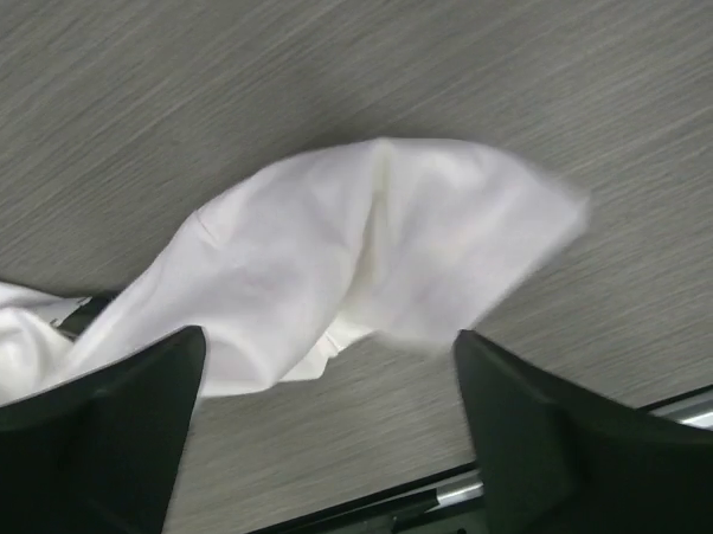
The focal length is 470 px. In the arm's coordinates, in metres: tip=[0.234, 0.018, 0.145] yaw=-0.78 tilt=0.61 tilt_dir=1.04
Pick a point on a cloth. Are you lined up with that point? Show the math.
Cloth: at (398, 239)
Going straight down, the gripper lands at: (365, 259)
Error right in the picture: about 0.018 m
Error up in the picture: about 0.011 m
Picture right, in the arm's axes = (cos(yaw), sin(yaw)) = (cos(-0.78), sin(-0.78)) = (0.711, -0.703)
Picture up, in the arm's axes = (-sin(yaw), cos(yaw)) = (0.703, 0.711)
Move = error right * picture right + error up * picture up = 0.018 * (0.711, -0.703) + 0.011 * (0.703, 0.711) = (0.021, -0.005) m
Target = tip + move = (0.234, 0.018) + (0.021, -0.005) = (0.255, 0.013) m
Length of the move = sqrt(0.021^2 + (-0.005)^2) = 0.022 m
Lined up (within 0.02 m)? 0.022 >= 0.02, so no
